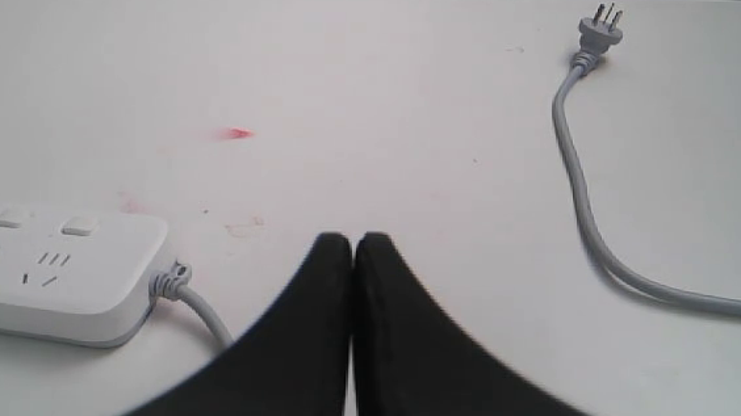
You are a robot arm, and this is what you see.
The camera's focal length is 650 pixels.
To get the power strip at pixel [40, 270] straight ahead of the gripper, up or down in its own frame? Down
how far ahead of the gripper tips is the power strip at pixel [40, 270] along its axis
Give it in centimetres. 18.0 centimetres
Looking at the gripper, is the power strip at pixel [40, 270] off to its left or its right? Left
